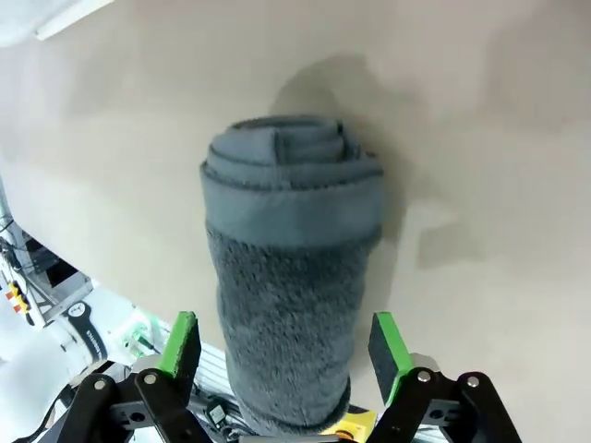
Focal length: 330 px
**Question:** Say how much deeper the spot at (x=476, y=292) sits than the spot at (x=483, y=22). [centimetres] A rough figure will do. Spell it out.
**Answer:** five centimetres

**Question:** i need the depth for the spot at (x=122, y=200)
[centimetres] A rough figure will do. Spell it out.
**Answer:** twenty-eight centimetres

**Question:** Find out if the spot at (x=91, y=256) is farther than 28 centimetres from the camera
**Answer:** yes

